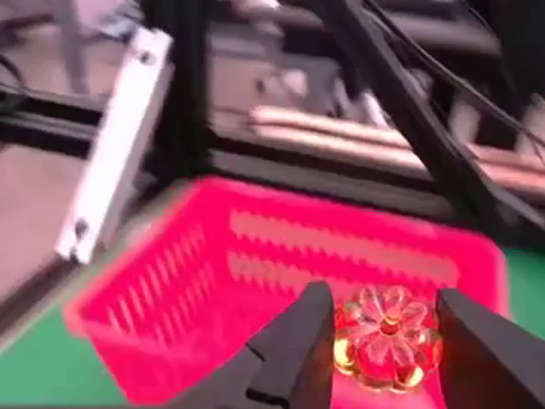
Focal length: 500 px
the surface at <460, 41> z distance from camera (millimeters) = 701
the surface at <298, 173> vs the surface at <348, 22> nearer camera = surface at <348, 22>
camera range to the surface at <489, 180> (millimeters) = 315
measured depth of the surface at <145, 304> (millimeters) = 214
